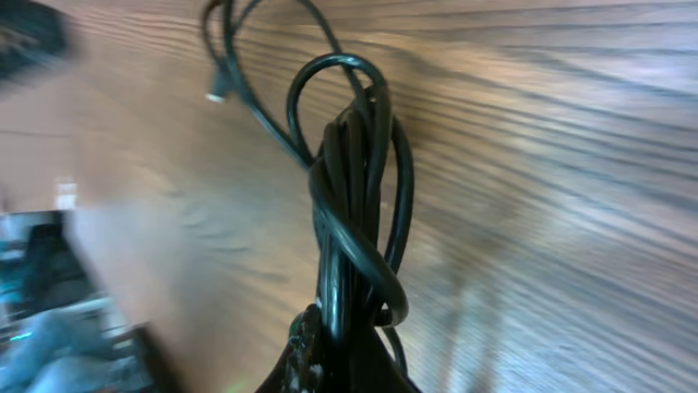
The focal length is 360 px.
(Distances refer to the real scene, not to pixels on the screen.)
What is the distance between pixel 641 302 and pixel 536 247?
3.6cm

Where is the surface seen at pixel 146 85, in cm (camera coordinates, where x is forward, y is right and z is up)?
(38.9, -22.1, 12.1)

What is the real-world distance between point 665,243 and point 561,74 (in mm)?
67

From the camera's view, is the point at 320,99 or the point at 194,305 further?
the point at 194,305

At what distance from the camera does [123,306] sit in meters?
0.498

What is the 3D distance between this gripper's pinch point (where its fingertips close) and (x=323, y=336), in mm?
22

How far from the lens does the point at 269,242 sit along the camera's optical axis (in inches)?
10.06

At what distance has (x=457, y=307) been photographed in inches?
6.44

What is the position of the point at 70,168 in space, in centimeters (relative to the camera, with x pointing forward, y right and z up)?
(66.1, -52.0, 4.9)

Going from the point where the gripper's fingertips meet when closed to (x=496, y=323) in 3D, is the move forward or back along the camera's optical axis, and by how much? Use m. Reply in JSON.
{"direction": "forward", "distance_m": 0.058}

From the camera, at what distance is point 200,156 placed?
12.44 inches

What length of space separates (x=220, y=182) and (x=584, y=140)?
25.5 centimetres

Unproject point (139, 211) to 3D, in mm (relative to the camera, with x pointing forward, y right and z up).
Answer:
(430, -253, -20)

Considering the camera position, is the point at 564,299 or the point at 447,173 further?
the point at 447,173

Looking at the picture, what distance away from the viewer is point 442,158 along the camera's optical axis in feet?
0.538

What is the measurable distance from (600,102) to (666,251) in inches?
2.13

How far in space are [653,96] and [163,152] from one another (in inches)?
15.34

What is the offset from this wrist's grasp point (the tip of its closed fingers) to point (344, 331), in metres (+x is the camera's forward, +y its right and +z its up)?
(-0.019, 0.000, 0.006)

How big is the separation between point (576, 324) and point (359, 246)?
10.6 cm

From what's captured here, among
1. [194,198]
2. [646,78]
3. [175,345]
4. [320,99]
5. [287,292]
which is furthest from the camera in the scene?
[175,345]

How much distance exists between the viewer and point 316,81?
0.214 m

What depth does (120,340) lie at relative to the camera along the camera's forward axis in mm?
423

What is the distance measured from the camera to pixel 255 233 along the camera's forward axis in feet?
0.874

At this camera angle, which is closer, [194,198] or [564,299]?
[564,299]

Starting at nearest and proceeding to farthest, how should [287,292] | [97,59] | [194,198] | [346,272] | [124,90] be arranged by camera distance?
[346,272] < [287,292] < [194,198] < [124,90] < [97,59]

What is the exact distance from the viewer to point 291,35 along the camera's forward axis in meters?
0.226

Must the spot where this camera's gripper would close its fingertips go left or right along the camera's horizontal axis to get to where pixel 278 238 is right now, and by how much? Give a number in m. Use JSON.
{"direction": "left", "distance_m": 0.047}
